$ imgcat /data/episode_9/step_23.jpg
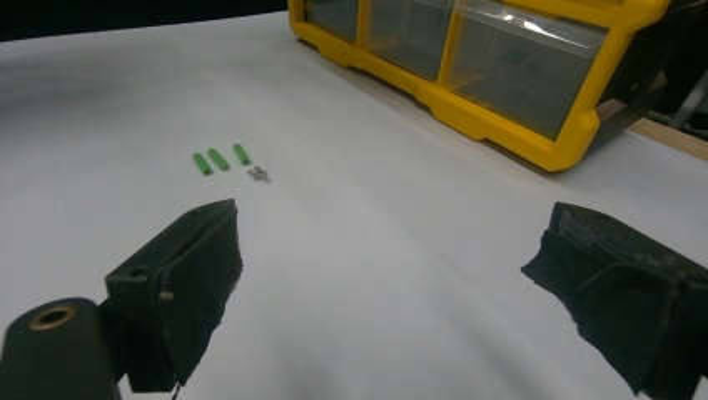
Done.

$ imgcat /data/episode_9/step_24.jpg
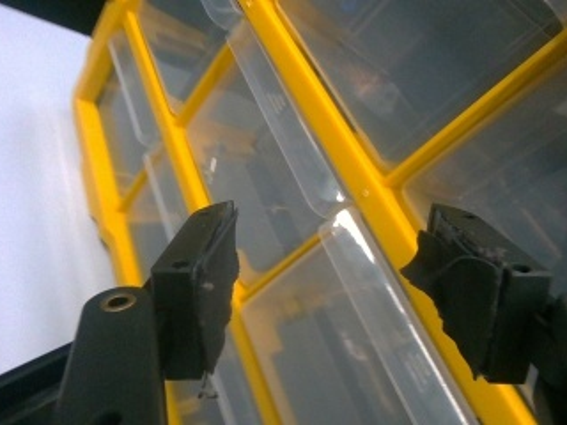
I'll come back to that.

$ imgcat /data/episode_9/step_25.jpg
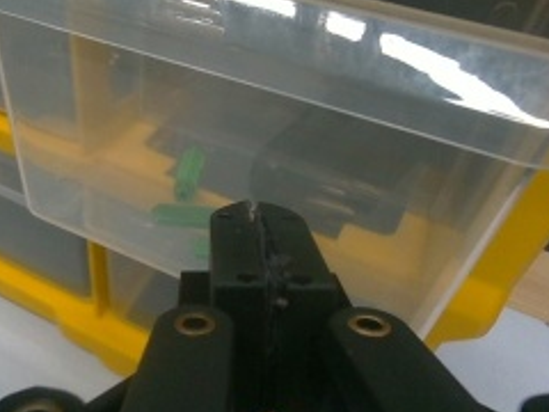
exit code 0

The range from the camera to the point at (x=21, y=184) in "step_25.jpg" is 18 centimetres.
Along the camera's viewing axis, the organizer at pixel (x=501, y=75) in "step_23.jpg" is 29 centimetres out.
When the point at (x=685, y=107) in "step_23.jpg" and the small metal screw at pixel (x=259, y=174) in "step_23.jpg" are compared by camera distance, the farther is the point at (x=685, y=107) in "step_23.jpg".
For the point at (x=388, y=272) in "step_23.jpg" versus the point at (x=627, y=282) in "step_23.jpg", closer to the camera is the point at (x=627, y=282) in "step_23.jpg".
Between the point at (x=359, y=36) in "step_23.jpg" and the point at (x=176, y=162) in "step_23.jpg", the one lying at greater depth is the point at (x=359, y=36) in "step_23.jpg".
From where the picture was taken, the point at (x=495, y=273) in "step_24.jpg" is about 7 centimetres away.
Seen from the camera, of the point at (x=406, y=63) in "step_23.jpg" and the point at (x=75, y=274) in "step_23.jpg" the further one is the point at (x=406, y=63) in "step_23.jpg".
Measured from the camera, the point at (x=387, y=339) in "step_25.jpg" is 7 centimetres away.
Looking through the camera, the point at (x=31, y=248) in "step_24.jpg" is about 26 centimetres away.
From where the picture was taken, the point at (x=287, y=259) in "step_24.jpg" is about 17 centimetres away.
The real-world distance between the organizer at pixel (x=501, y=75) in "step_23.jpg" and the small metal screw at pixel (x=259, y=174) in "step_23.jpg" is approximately 20 centimetres.
